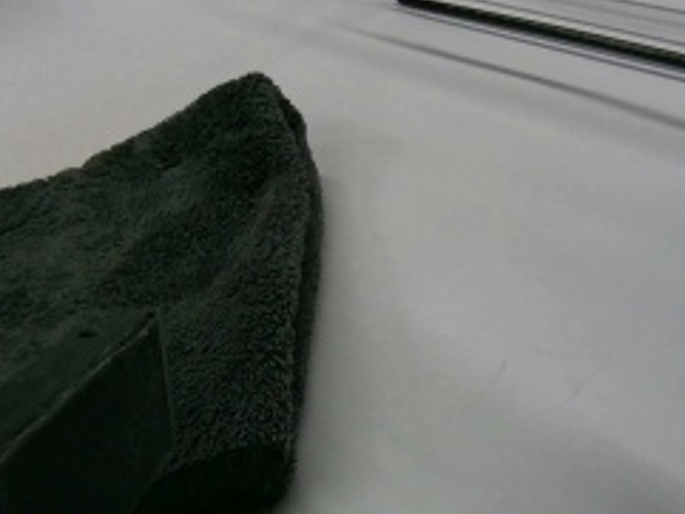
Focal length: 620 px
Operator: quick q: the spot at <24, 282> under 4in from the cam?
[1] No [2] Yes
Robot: 1
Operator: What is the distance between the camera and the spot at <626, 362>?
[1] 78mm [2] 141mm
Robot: 2
